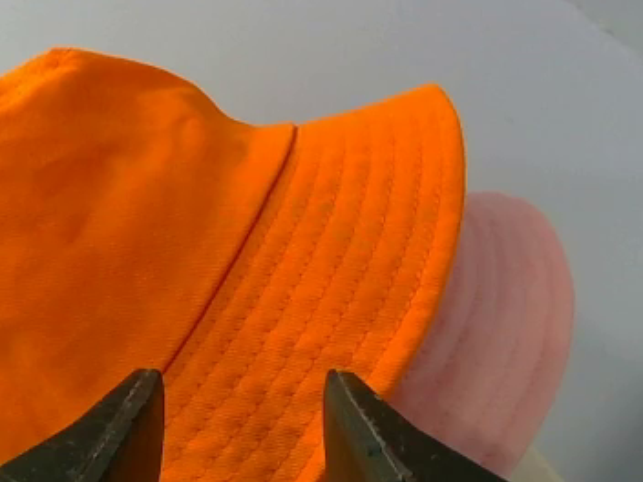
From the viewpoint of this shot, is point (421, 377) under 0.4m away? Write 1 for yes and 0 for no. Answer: 1
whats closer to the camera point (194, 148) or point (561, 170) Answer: point (194, 148)
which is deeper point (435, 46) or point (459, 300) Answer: point (435, 46)
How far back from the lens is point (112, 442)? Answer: 0.097m
